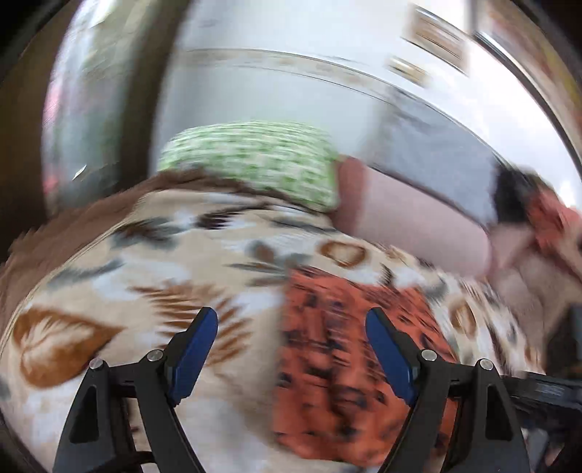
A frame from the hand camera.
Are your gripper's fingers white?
No, your gripper's fingers are black.

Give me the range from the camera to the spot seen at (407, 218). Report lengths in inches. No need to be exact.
26 inches

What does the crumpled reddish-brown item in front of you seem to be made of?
Soft fabric

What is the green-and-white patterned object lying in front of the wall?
It is a pillow.

